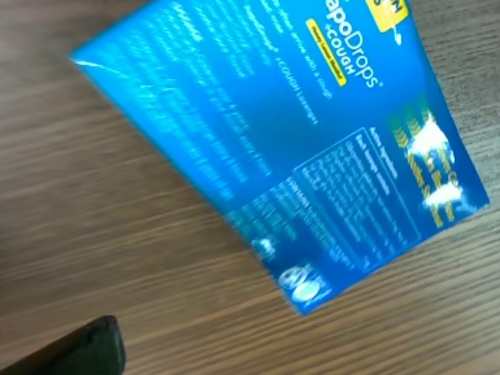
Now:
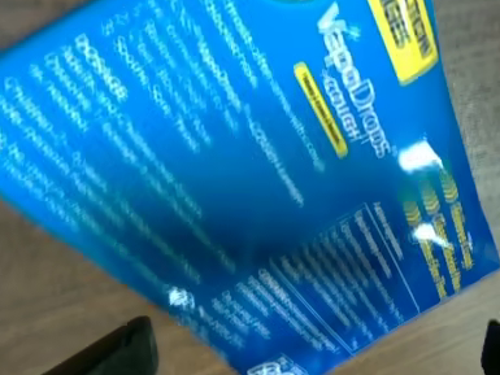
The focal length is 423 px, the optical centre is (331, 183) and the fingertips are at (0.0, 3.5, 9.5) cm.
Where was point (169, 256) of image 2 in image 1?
[226, 160]
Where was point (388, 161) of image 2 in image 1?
[377, 91]
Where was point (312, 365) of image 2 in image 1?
[333, 278]
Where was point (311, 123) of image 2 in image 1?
[319, 61]
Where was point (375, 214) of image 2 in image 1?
[372, 138]
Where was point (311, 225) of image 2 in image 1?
[323, 141]
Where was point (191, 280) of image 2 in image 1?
[239, 181]
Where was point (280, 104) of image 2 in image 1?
[298, 48]
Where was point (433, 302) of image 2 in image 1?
[431, 231]
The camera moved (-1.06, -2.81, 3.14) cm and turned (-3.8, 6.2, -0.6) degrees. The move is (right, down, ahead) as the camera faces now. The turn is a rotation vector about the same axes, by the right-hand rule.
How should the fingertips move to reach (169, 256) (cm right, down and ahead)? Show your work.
Match in image 1: (226, 160)
Lens distortion: small
Without the rotation = (226, 160) rotated by (3.8, -6.2, 0.6) degrees = (175, 129)
Disparity in y = 129 − 256 = -127 px
Pixels from centre = 129 − 183 = -54 px
Depth = (focal length × move down − pixels from centre × move ahead) ÷ disparity = (423 × (-2.81) − (-54) × 3.14) ÷ (-127) = (-1188.63 − (-169.56)) ÷ (-127) = -1019.07 ÷ (-127) = 8.0 cm
Right of the camera = (x − centre x) × depth ÷ focal length = (169 − 331) × 8.0 ÷ 423 = -3.1 cm
Down from the camera = (y − centre y) × depth ÷ focal length = (256 − 183) × 8.0 ÷ 423 = 1.4 cm
Offset = (right, down, depth) − fingertips = (-3.1, 1.4, 8.0) − (0.0, 3.5, 9.5) = (-3.1, -2.1, -1.5) cm
Between the fingers? no
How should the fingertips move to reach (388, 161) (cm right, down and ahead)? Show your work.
Match in image 1: (377, 91)
Lens distortion: small
Without the rotation = (377, 91) rotated by (3.8, -6.2, 0.6) degrees = (333, 62)
Disparity in y = 62 − 161 = -99 px
Pixels from centre = 62 − 183 = -121 px
Depth = (focal length × move down − pixels from centre × move ahead) ÷ disparity = (423 × (-2.81) − (-121) × 3.14) ÷ (-99) = (-1188.63 − (-379.94)) ÷ (-99) = -808.69 ÷ (-99) = 8.2 cm
Right of the camera = (x − centre x) × depth ÷ focal length = (388 − 331) × 8.2 ÷ 423 = 1.1 cm
Down from the camera = (y − centre y) × depth ÷ focal length = (161 − 183) × 8.2 ÷ 423 = -0.4 cm
Offset = (right, down, depth) − fingertips = (1.1, -0.4, 8.2) − (0.0, 3.5, 9.5) = (1.1, -3.9, -1.3) cm
Between the fingers? no
